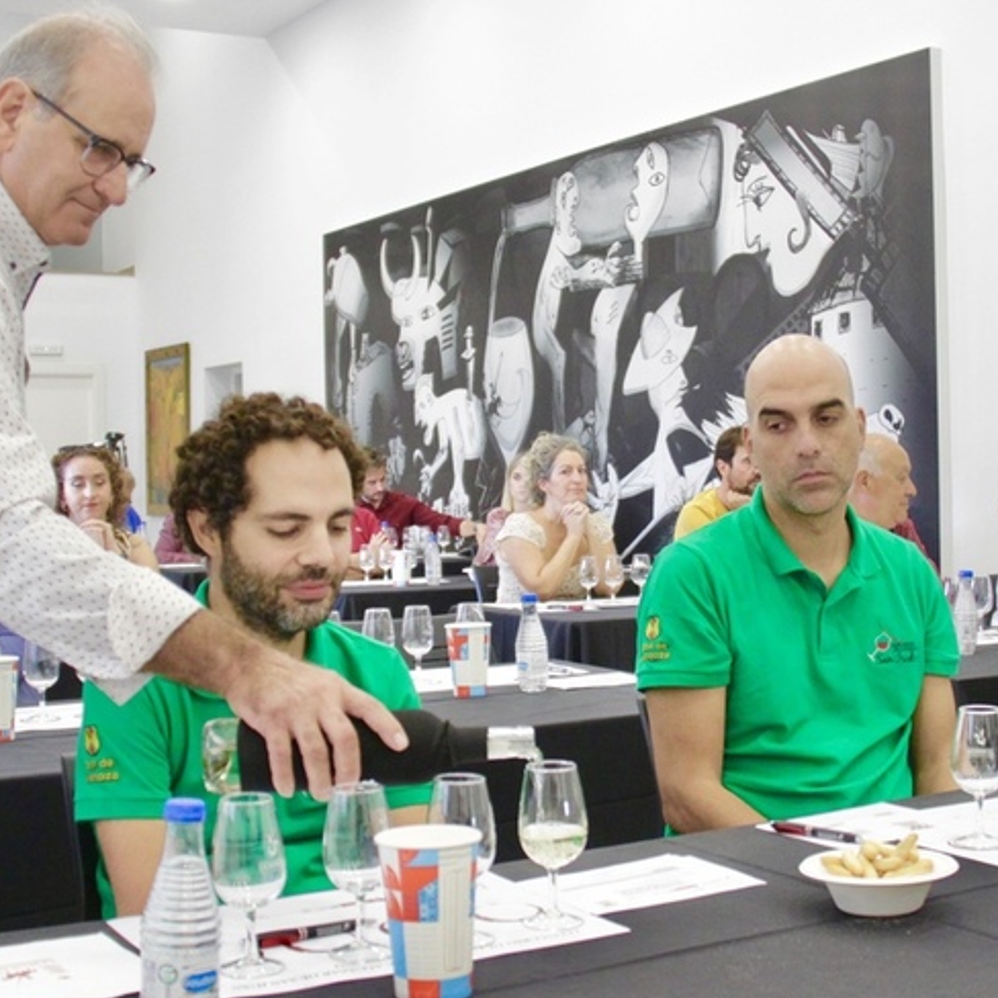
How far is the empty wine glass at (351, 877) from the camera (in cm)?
142.5
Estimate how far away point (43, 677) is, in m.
3.28
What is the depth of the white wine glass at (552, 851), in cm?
154.1
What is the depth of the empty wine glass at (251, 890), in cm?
135.4
